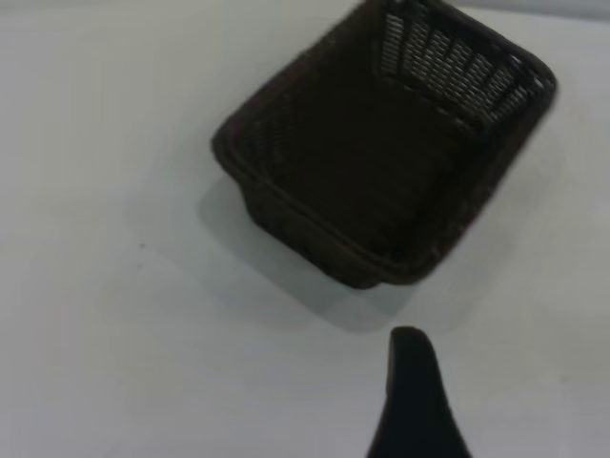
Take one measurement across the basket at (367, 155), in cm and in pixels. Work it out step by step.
Physical span ~ 18.9 cm
Edge pixels: (289, 64), (483, 203)
Apparent span = sqrt((483 - 289)**2 + (203 - 64)**2) = 239 px
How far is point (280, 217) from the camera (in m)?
0.45
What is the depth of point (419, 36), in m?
0.54
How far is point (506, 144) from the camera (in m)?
0.46
